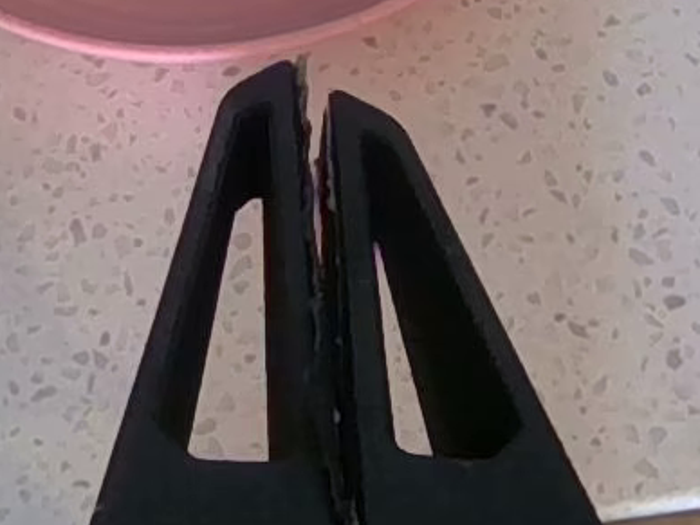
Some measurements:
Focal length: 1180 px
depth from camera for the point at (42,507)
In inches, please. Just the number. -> 9.6
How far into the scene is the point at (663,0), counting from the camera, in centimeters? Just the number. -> 28.3
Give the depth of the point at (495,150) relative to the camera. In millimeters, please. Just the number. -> 271
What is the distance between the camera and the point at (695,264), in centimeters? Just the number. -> 26.8
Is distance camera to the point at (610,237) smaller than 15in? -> Yes.
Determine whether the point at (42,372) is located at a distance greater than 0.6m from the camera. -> No.
